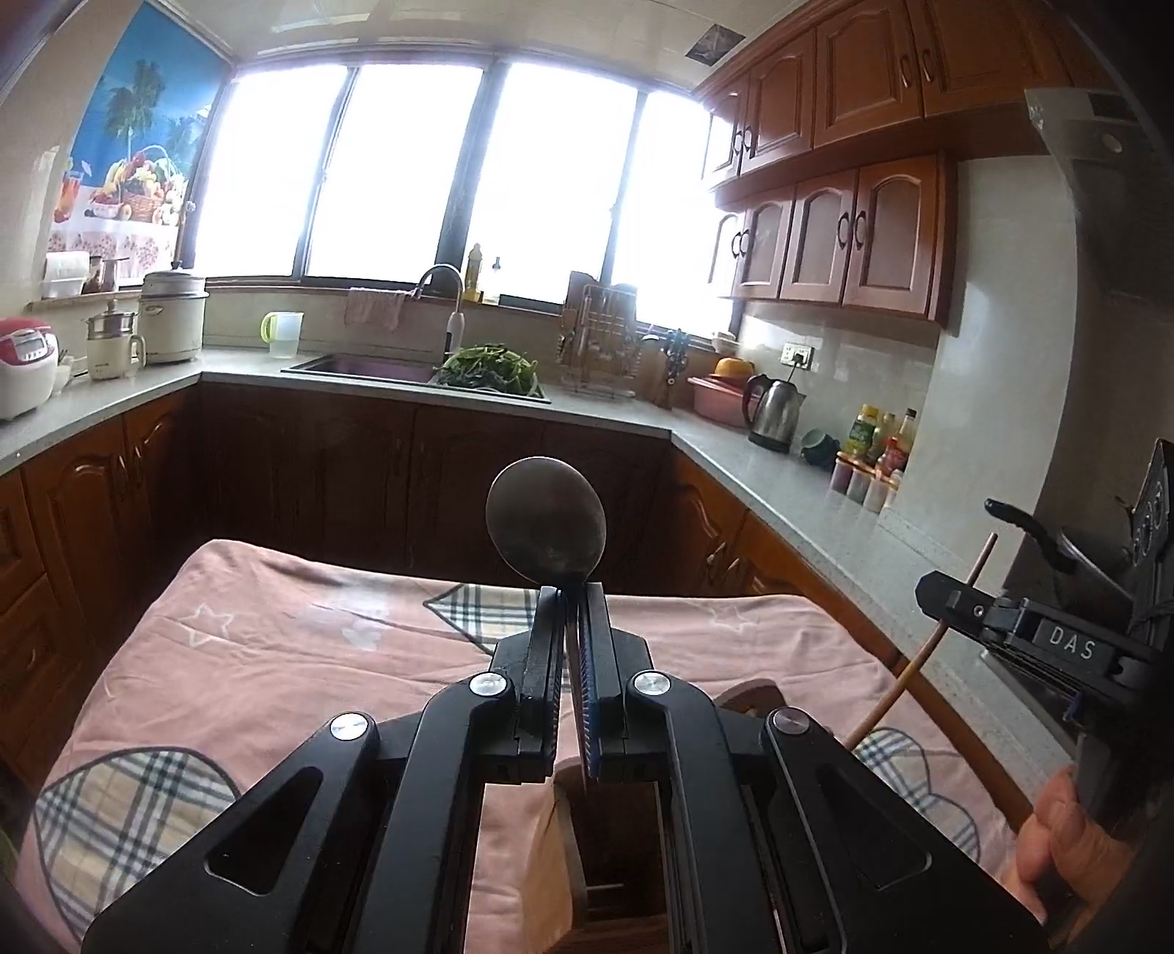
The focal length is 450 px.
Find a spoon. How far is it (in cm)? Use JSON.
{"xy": [544, 514], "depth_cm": 12.4}
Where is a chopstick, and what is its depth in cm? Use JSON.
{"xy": [910, 671], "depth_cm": 14.1}
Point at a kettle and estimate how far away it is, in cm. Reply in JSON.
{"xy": [772, 425], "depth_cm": 131.9}
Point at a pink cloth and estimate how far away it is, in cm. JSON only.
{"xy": [258, 643], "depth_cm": 31.0}
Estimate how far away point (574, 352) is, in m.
1.504
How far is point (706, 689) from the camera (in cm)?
38.5
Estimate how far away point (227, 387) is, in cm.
101.2
